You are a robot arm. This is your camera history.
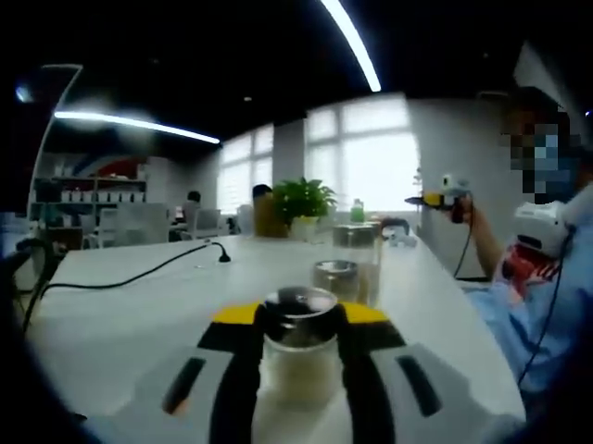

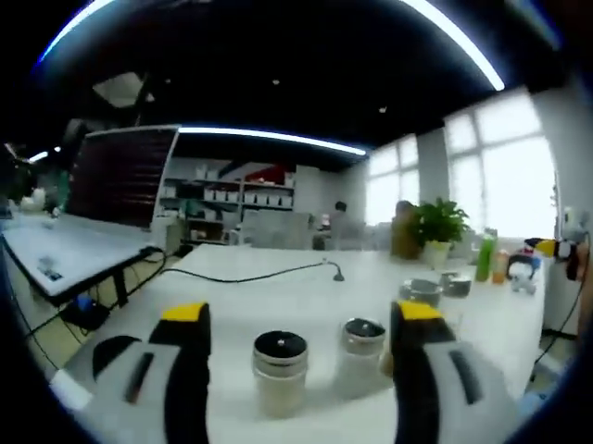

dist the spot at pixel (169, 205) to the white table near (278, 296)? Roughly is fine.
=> 5.6 m
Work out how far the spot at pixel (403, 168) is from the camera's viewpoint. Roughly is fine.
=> 3.2 m
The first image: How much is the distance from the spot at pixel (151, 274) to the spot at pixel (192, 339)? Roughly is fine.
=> 0.3 m
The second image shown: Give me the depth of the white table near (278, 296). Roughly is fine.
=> 0.4 m
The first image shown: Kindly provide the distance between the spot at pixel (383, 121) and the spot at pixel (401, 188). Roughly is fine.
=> 1.0 m
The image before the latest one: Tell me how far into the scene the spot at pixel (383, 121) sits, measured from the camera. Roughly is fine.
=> 2.4 m
